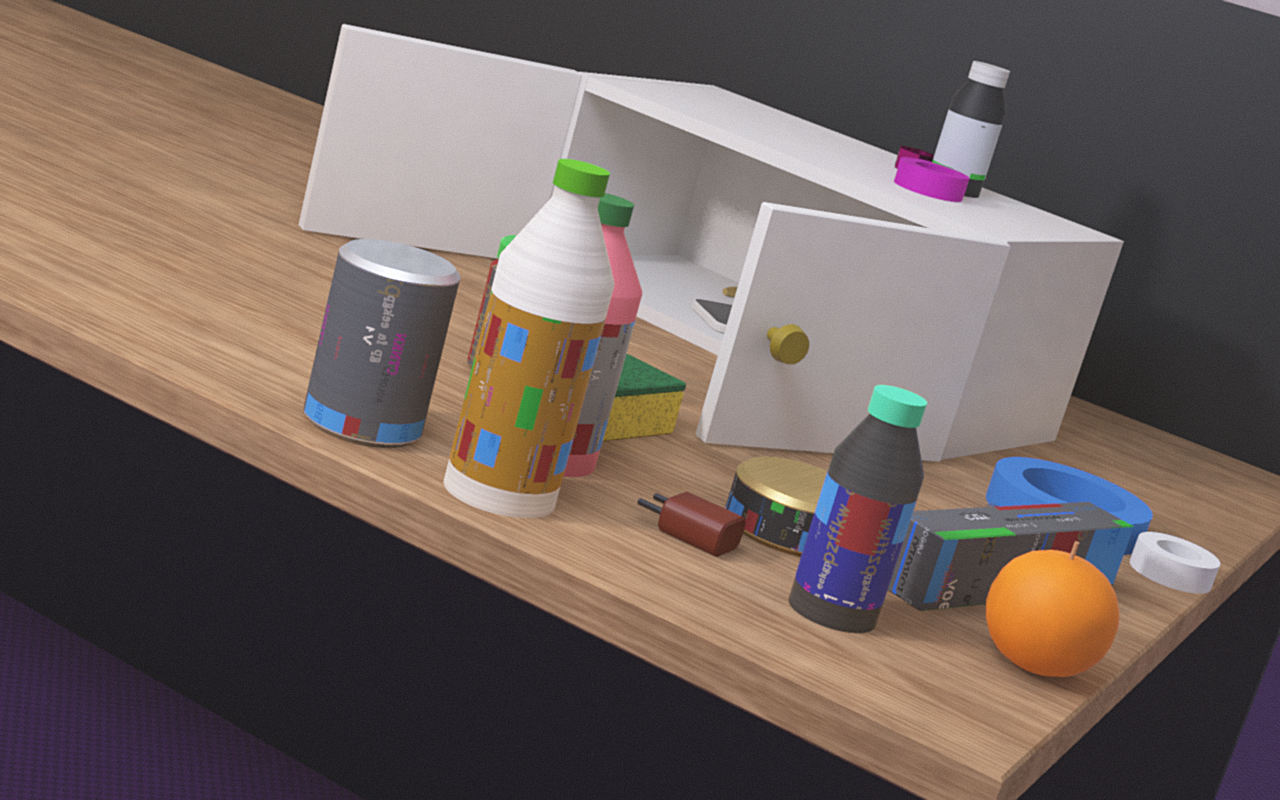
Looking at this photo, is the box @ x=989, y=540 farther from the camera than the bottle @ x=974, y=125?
no
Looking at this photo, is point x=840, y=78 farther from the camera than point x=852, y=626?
yes
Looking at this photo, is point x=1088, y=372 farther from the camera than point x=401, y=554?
no
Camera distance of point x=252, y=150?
1.85 meters
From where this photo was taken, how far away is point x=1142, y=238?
1.73 meters
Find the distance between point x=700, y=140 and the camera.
1.80 meters
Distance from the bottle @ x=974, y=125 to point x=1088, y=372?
0.32 meters
